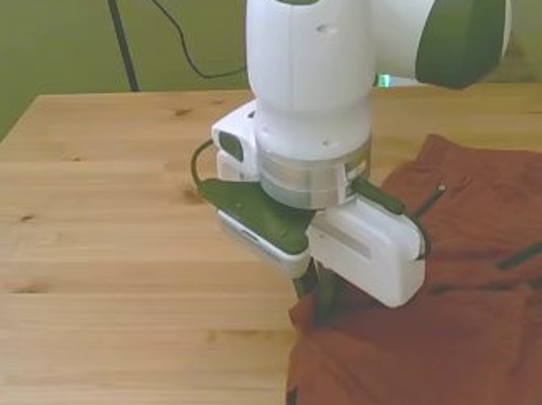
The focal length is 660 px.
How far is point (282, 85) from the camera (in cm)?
42.1
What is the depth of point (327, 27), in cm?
39.7
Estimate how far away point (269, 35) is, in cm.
40.6
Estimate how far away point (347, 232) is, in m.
0.50
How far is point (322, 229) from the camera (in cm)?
51.7
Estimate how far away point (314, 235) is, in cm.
53.0
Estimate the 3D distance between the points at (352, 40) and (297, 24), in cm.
3.7
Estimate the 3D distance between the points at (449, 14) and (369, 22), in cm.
7.0
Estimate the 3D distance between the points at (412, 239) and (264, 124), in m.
0.13
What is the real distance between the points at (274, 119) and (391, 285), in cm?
15.3
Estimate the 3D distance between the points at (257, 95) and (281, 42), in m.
0.06
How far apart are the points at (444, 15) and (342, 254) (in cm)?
19.7
